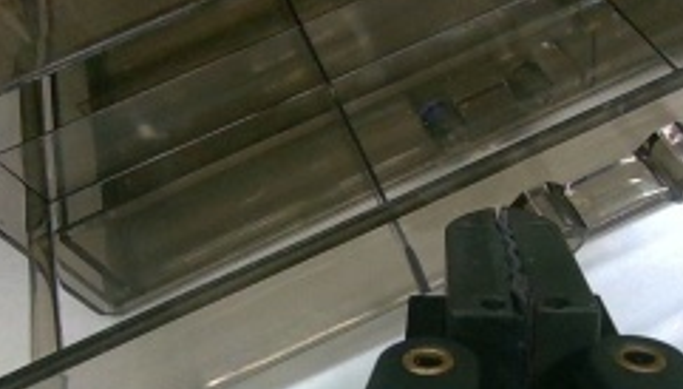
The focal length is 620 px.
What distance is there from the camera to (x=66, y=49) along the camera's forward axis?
12.6 centimetres

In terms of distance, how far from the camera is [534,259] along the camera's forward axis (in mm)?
82

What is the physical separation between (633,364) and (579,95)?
126 millimetres

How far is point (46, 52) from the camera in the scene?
0.12 m

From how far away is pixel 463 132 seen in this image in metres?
0.18

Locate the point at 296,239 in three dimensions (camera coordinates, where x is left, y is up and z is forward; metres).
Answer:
(0.012, -0.013, 0.177)

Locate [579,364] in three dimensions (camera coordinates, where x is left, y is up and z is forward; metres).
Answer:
(-0.029, -0.021, 0.070)

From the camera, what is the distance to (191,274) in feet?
0.59

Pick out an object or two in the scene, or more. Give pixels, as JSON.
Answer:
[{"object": "box", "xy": [264, 114]}]

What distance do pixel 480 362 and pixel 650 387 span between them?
0.067 ft

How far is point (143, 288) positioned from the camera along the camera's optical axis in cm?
18.1

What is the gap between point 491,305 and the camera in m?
0.07

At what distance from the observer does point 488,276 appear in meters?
0.08
